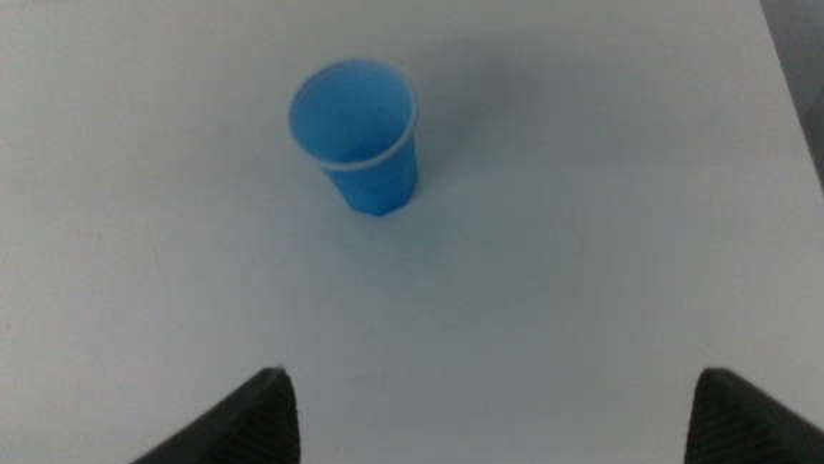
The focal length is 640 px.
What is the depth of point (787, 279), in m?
0.37
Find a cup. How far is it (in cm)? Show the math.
Position in the image: (359, 136)
Edges: (318, 72), (414, 186)
Apparent size = sqrt((414 - 318)^2 + (186 - 72)^2) = 149 px
Actual size ≈ 8.5 cm
Depth = focal length * actual size / apparent size = 640 * 8.5 / 149 = 36.5 cm
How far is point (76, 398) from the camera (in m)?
0.37
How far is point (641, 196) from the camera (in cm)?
40.2
